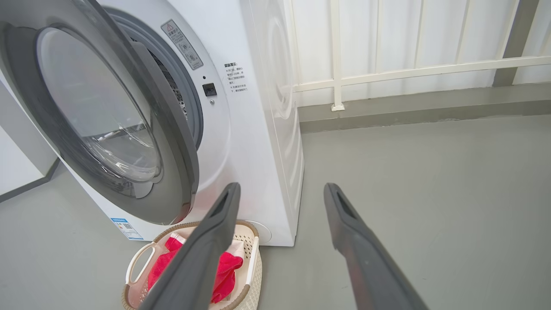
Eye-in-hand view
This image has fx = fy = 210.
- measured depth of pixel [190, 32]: 34.9 cm
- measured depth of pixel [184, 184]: 34.8 cm
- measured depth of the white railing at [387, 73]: 118.6 cm
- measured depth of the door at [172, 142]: 29.3 cm
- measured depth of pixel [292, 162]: 66.3 cm
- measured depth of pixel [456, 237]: 57.7 cm
